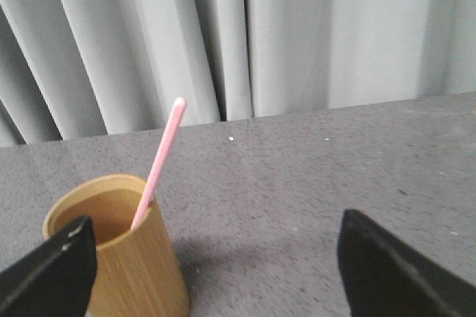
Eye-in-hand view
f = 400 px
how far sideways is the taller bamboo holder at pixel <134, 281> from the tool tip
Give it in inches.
Left: 2.4 inches
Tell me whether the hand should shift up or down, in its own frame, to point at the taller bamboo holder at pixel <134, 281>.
Down
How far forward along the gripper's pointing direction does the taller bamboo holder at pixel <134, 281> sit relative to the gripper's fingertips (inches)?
About 5.1 inches
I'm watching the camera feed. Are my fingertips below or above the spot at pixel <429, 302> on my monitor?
Above
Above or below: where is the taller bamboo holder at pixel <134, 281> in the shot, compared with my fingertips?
Below
